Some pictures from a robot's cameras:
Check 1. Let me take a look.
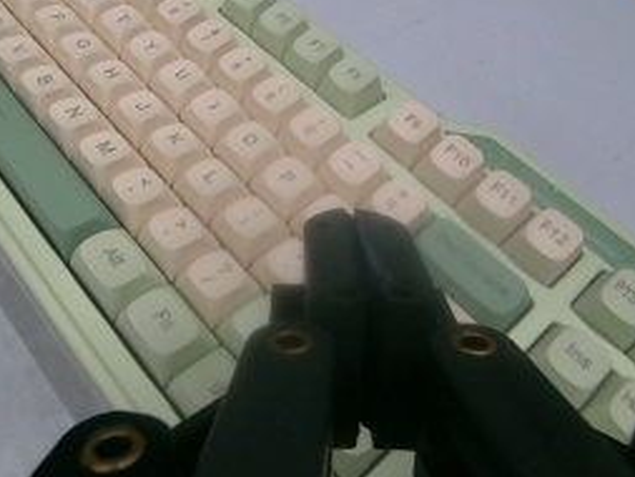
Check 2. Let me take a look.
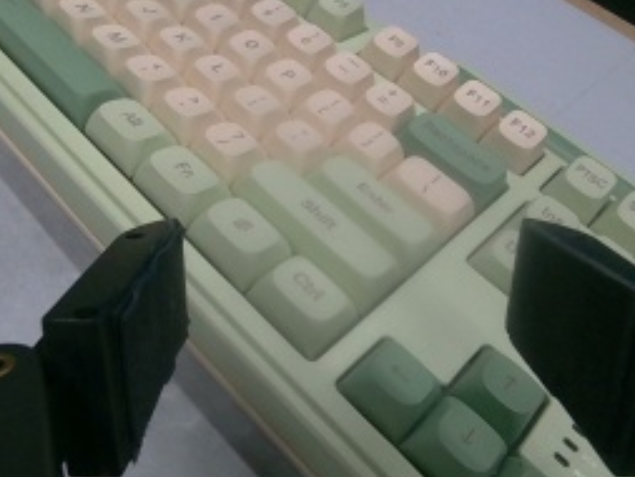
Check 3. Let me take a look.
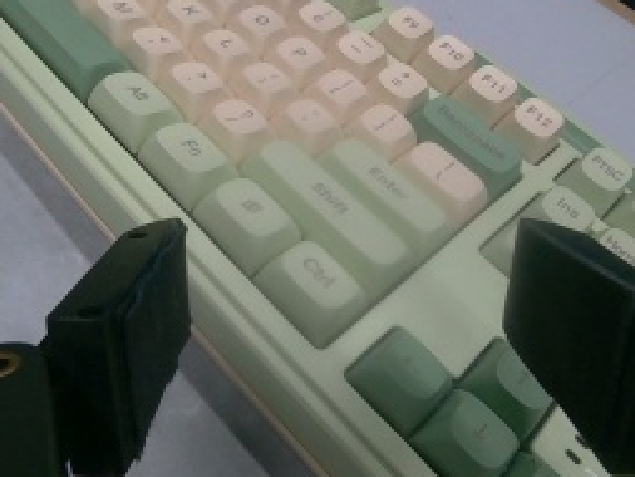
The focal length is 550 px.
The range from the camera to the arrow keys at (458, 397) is 117 mm.
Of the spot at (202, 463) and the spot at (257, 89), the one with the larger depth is the spot at (257, 89).
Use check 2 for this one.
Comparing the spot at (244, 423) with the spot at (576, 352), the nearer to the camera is the spot at (576, 352).
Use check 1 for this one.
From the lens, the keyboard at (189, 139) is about 173 mm away.
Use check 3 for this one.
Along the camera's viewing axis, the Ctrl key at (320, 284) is 125 mm out.
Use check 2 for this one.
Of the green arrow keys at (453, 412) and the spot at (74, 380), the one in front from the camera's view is the spot at (74, 380).
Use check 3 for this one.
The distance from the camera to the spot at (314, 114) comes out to 160 mm.
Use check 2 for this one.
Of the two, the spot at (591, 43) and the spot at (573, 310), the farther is the spot at (591, 43).
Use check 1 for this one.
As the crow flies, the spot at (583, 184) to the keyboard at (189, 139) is 167 mm.
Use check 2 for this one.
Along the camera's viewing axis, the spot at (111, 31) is 175 mm out.
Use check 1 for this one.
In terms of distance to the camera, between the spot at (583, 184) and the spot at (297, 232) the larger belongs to the spot at (583, 184).
